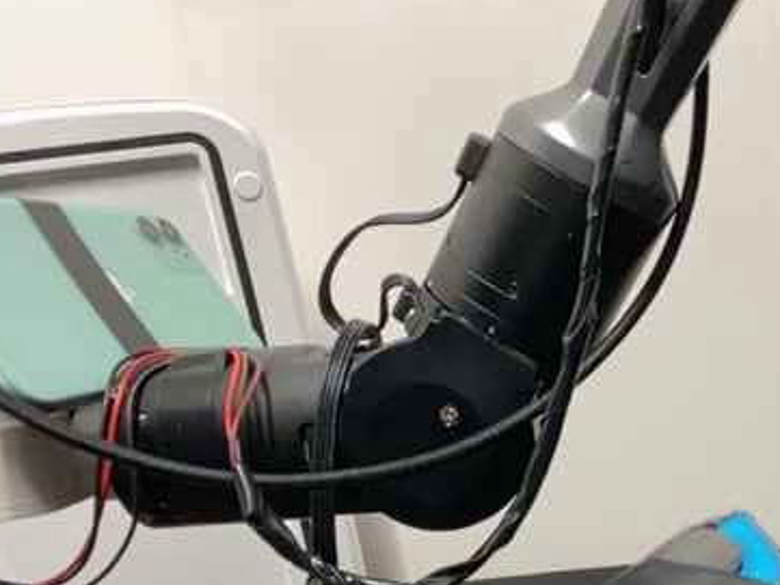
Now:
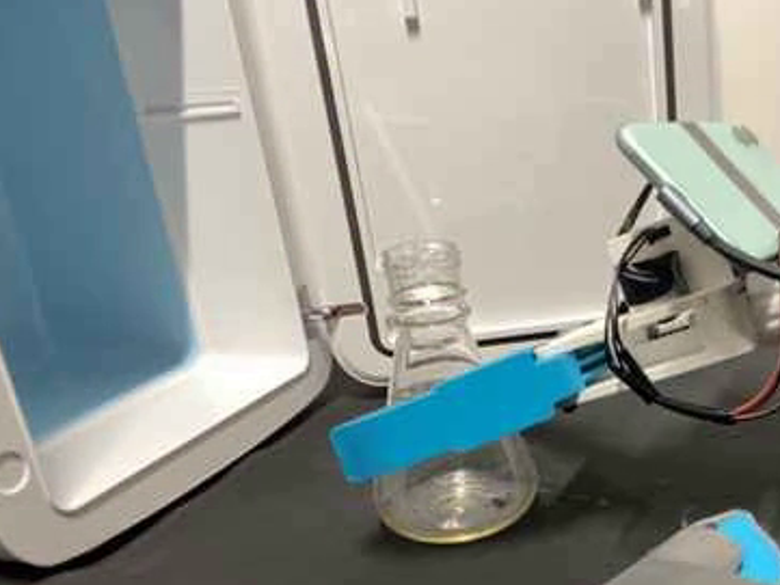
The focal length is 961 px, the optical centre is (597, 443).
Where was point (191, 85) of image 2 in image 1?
out of view
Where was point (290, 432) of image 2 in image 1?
out of view
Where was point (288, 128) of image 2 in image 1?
out of view
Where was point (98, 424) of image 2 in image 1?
out of view
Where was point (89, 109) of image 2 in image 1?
out of view
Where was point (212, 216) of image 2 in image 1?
out of view
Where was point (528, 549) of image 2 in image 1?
out of view
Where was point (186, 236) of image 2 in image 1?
out of view
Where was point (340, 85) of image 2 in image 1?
out of view
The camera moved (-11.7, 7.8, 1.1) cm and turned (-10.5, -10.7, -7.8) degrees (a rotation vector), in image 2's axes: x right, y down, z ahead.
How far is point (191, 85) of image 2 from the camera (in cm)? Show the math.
In image 1: out of view, so can't triangulate
Depth ≈ 57.4 cm
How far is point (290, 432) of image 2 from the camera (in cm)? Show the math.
In image 1: out of view, so can't triangulate
Depth ≈ 60.4 cm
